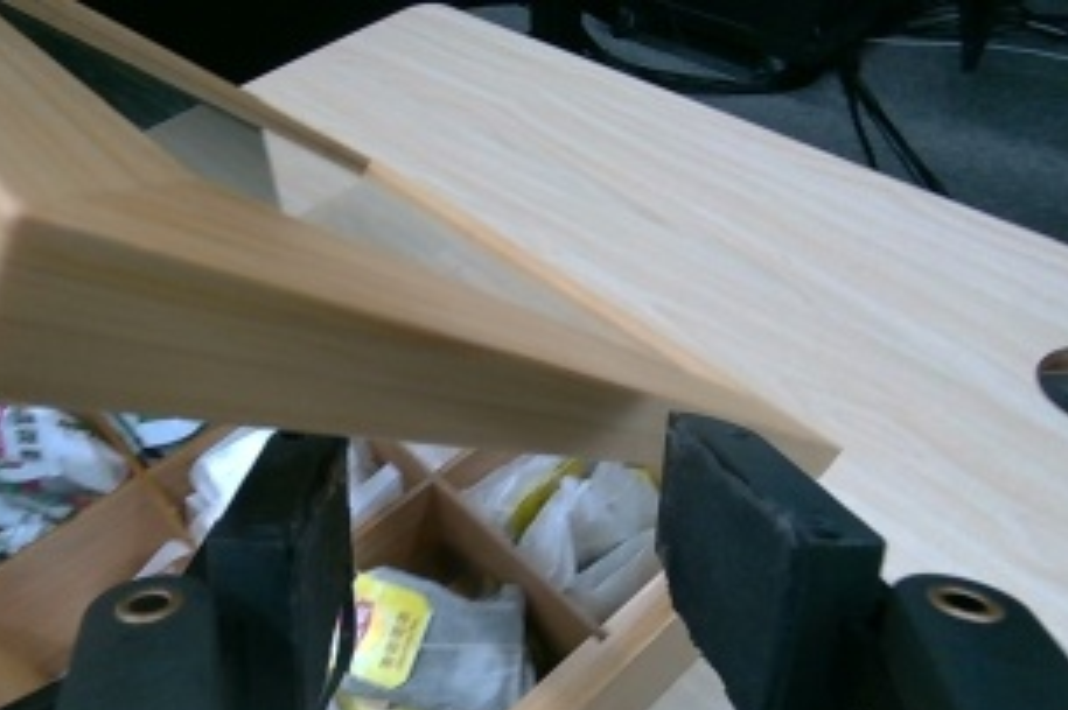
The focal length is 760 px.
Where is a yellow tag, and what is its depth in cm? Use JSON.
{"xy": [393, 606], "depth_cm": 22.4}
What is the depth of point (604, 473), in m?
0.26
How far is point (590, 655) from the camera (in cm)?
19.7
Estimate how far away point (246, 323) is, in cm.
6.4
